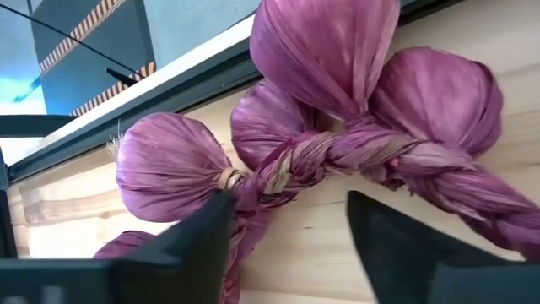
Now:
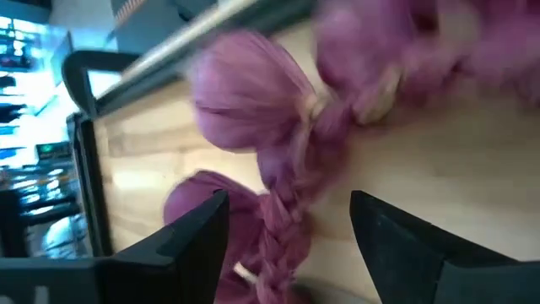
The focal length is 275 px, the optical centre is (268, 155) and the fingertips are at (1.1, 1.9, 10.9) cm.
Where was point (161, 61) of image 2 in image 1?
[80, 130]
